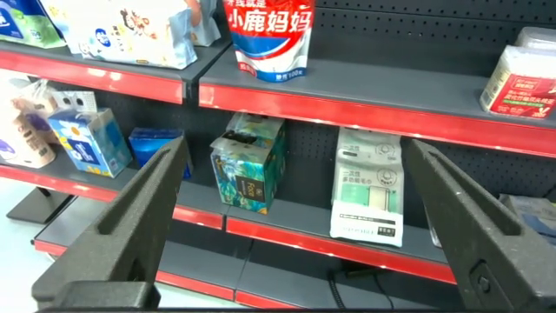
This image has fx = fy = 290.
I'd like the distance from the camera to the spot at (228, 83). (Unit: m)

About 0.487 meters.

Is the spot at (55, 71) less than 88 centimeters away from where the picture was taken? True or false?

true

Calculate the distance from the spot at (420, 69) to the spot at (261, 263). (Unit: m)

I'd say 0.798 meters.

